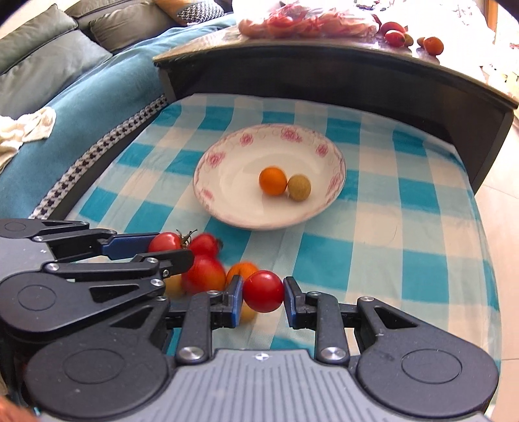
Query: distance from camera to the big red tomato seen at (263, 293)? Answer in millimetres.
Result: Approx. 130 mm
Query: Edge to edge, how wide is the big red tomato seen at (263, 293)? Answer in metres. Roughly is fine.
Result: Approx. 0.02 m
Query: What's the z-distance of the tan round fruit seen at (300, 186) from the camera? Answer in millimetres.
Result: Approx. 260 mm
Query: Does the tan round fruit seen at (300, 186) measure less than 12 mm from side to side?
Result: No
